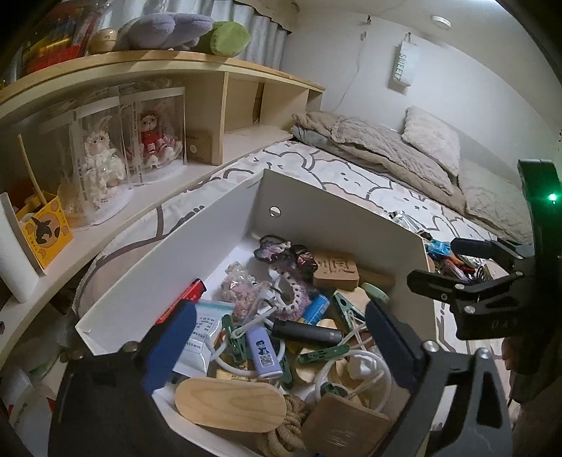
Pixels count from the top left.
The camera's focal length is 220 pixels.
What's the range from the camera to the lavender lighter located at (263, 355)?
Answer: Depth: 188 millimeters.
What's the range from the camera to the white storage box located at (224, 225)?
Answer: Depth: 269 millimeters.
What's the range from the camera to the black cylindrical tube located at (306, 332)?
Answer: Depth: 216 millimeters.
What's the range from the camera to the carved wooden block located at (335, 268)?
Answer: Depth: 294 millimeters.
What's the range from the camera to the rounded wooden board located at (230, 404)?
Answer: Depth: 130 millimeters.
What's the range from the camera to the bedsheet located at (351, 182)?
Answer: Depth: 699 millimeters.
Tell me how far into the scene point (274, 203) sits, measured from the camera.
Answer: Roughly 339 millimeters from the viewpoint.
